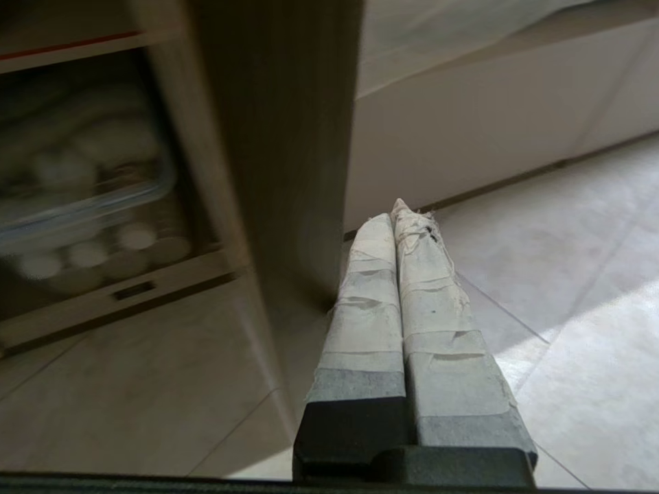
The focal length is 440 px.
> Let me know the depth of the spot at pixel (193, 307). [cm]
The camera sees the spot at pixel (193, 307) at a depth of 91.9 centimeters.
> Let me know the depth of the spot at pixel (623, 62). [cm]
The camera sees the spot at pixel (623, 62) at a depth of 83.8 centimeters.
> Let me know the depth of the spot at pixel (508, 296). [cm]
The camera sees the spot at pixel (508, 296) at a depth of 95.5 centimeters.
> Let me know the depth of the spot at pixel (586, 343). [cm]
The camera sees the spot at pixel (586, 343) at a depth of 89.2 centimeters.
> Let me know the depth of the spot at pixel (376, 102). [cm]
The camera sees the spot at pixel (376, 102) at a depth of 67.3 centimeters.
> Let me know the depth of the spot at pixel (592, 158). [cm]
The camera sees the spot at pixel (592, 158) at a depth of 116.2 centimeters.
